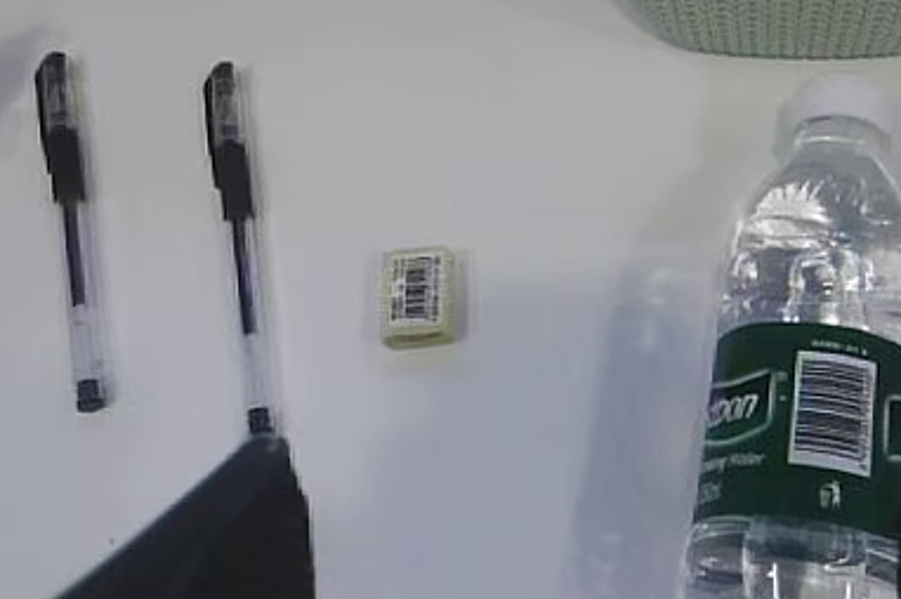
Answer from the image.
If every pixel's y were replaced by height minus y, which side would the bottle at [817, 399] land on, left or right? Answer: Right.
If you push the bottle at [817, 399] sideways from its right side, as seen from the camera, does it move away from the gripper or toward the gripper? Answer: Toward the gripper.
